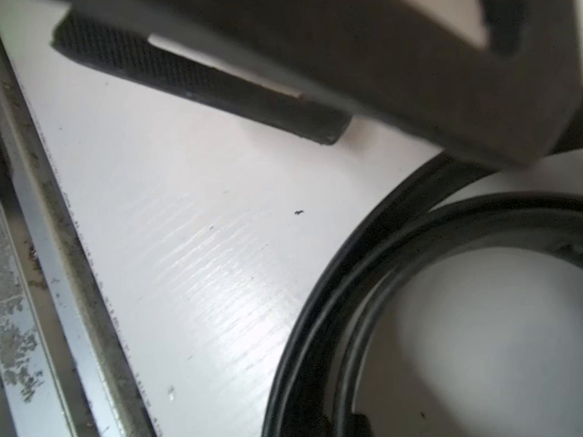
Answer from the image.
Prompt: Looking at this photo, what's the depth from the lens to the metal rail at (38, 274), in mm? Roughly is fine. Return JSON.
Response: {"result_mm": 183}

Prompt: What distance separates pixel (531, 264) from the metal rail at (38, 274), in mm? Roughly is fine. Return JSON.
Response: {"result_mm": 202}

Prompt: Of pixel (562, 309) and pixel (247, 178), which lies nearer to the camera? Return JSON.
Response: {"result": "pixel (562, 309)"}

